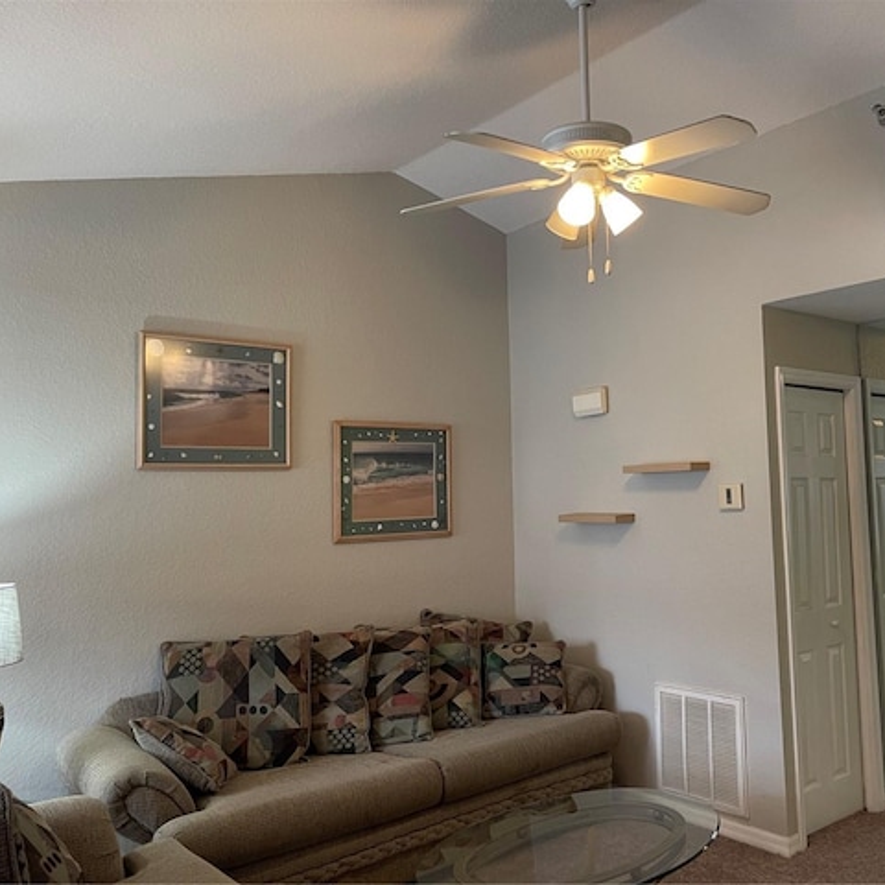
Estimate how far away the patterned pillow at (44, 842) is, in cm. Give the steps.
Opposite edges: (26, 803), (27, 882)
Real size ~ 17.3 cm
Size in the image = sqrt((27 - 26)**2 + (882 - 803)**2) = 79 px
Focal length ~ 870 px
Distance = focal length * real size / size in the image = 870 * 17.3 / 79 = 190.5 cm
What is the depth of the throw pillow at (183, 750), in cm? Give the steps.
Opposite edges: (136, 718), (223, 788)
Real size ~ 38.7 cm
Size in the image = sqrt((223 - 136)**2 + (788 - 718)**2) = 112 px
Distance = focal length * real size / size in the image = 870 * 38.7 / 112 = 300.6 cm
